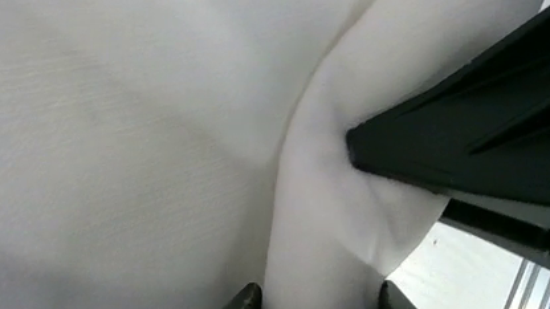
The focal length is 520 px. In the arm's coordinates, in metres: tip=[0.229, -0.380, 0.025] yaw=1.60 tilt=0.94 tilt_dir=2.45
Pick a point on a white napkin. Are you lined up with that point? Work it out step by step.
White napkin: pixel (88, 101)
Where the gripper would land if it went straight down: (314, 287)
Gap right in the picture ≈ -0.053 m
Gap up in the picture ≈ 0.053 m
Picture right, in the arm's axes = (cos(yaw), sin(yaw)) = (cos(1.60), sin(1.60)) = (-0.029, 1.000)
Picture up, in the arm's axes = (-sin(yaw), cos(yaw)) = (-1.000, -0.029)
Move = gap right × picture right + gap up × picture up = -0.053 × (-0.029, 1.000) + 0.053 × (-1.000, -0.029) = (-0.051, -0.055) m
Goal = tip + move = (0.229, -0.380) + (-0.051, -0.055) = (0.178, -0.435) m
Distance to move = √((-0.051)² + (-0.055)²) = 0.075 m
Lined up (within 0.02 m)? 0.075 ≥ 0.02, so no
